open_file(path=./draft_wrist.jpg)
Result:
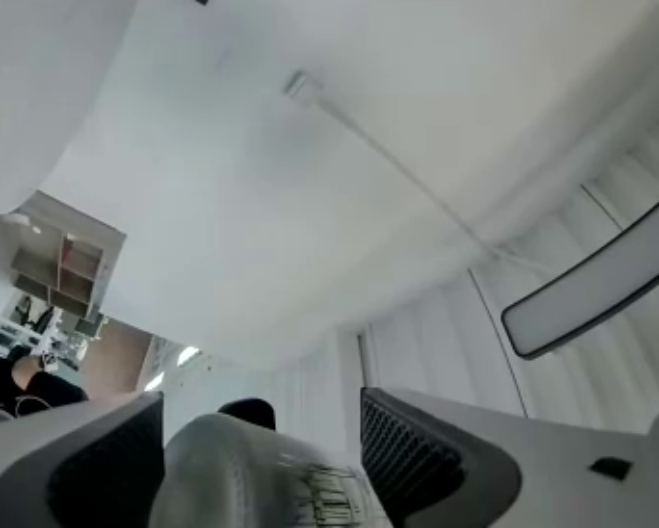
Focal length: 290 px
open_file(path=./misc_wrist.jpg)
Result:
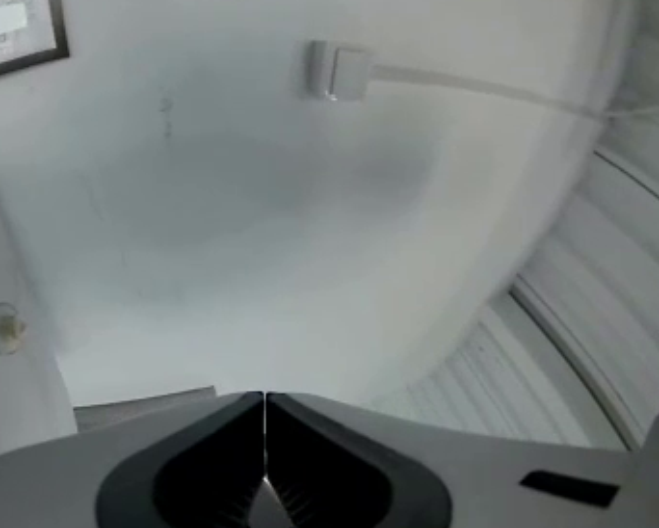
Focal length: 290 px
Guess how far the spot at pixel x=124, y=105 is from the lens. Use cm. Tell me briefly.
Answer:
Roughly 30.6 centimeters.
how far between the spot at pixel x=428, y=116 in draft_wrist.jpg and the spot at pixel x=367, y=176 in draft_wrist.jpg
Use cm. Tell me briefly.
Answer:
Around 30.7 centimeters, point to point.
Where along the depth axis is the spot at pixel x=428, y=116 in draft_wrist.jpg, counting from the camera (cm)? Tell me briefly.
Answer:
It's about 92.6 centimeters away.
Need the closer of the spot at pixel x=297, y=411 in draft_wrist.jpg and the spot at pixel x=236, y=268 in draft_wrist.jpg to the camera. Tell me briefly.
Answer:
Pretty sure it's the spot at pixel x=236, y=268 in draft_wrist.jpg.
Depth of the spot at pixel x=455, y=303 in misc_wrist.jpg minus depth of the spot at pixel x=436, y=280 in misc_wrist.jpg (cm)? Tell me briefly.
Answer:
Around 25.7 centimeters, I think.
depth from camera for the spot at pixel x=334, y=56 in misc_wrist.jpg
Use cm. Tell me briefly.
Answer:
The spot at pixel x=334, y=56 in misc_wrist.jpg sits about 35.7 centimeters away.
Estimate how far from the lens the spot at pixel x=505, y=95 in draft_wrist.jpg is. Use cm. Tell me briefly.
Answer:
The camera is 88.1 centimeters from the spot at pixel x=505, y=95 in draft_wrist.jpg.
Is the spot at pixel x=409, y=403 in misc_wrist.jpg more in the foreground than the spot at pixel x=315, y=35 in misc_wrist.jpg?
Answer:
no
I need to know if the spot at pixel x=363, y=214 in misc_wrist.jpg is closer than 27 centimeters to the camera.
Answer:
no
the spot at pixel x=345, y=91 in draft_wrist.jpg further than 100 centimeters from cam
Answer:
no
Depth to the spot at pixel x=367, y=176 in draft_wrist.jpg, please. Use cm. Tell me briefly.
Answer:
About 108.6 centimeters.
